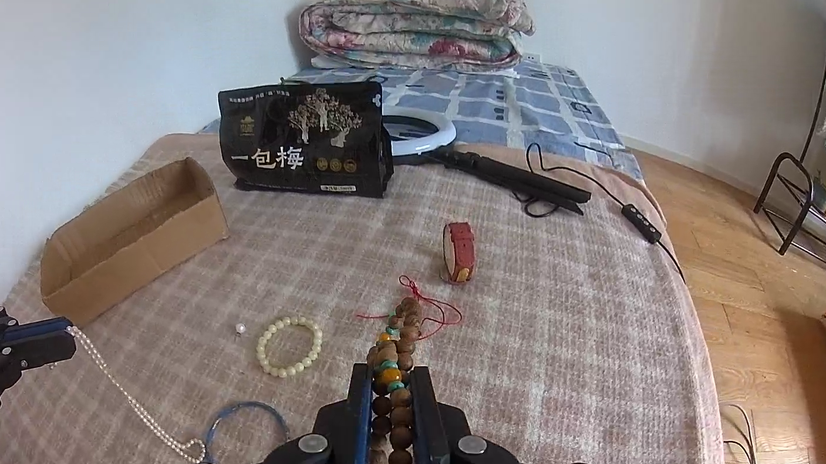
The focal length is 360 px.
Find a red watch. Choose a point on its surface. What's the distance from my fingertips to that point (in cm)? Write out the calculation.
Where the fingertips would meet: at (387, 379), depth ≈ 12.9 cm
Red watch: at (457, 233), depth ≈ 32.0 cm
Forward = object depth − fingertip depth = 32.0 − 12.9 = 19.1 cm
Right of the fingertips ≈ 6.5 cm
Down from the fingertips ≈ -7.8 cm
Distance = √(forward² + right² + down²) = √(19.1² + 6.5² + (-7.8)²) = 21.6 cm
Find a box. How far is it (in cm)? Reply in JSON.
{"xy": [76, 260], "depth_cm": 40.1}
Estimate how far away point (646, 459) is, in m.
0.20
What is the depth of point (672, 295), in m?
0.31
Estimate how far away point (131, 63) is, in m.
0.52
